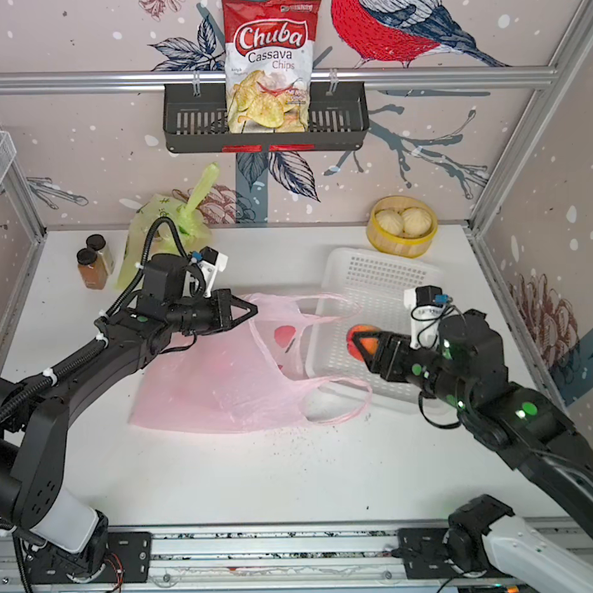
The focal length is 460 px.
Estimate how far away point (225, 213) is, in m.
1.258
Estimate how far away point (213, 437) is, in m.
0.865
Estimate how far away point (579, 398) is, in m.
0.929
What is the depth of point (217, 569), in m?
0.738
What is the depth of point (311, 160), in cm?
115.1
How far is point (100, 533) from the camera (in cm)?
66.2
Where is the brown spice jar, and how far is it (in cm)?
(93, 271), 105.8 cm
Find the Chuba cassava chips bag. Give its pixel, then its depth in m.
(268, 86), 0.868 m
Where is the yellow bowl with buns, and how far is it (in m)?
(399, 226), 1.154 m
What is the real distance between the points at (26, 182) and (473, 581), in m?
1.227
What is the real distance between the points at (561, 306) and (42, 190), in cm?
123.7
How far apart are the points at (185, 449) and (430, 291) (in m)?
0.526
